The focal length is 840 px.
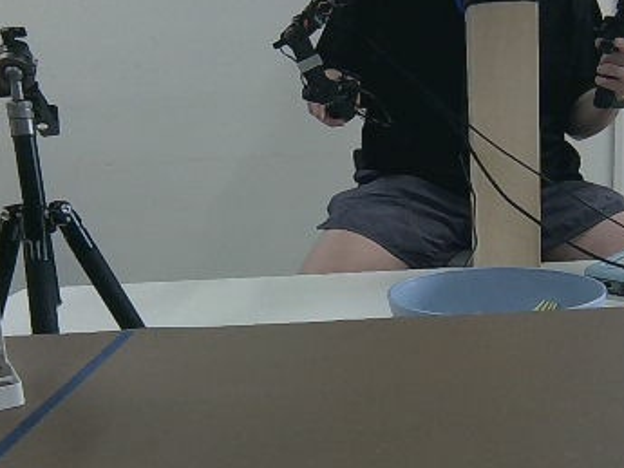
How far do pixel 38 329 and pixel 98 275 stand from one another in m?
0.104

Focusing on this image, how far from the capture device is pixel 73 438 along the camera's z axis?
462 mm

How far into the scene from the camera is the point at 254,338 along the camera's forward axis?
0.631 m

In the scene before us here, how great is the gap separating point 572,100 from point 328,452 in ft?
3.845

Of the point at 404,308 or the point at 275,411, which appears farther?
the point at 404,308

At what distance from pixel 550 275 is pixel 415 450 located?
0.448 m

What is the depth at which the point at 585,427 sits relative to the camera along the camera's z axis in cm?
42.0

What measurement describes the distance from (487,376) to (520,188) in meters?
0.751

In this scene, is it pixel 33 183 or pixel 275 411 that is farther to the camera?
pixel 33 183

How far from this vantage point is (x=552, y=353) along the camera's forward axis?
0.543m

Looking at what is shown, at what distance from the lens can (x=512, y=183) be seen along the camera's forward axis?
121.8 centimetres

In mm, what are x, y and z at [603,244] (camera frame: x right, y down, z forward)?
(491, 17, 1387)

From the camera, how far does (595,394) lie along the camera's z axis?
46.2 centimetres

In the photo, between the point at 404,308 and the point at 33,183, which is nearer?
the point at 404,308

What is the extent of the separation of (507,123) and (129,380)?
2.657 ft

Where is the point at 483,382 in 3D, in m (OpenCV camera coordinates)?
(0.104, 0.090, 0.498)

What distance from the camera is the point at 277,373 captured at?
54.8 cm

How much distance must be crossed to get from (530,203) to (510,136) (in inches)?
3.98

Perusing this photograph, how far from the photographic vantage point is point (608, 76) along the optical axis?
51.87 inches

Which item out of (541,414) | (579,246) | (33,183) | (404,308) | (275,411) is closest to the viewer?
(541,414)

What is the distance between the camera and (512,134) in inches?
47.67

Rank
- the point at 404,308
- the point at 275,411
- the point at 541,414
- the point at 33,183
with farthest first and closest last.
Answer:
the point at 33,183 > the point at 404,308 > the point at 275,411 > the point at 541,414

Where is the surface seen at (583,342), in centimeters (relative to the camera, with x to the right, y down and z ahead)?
(18.7, 7.5, 56.4)
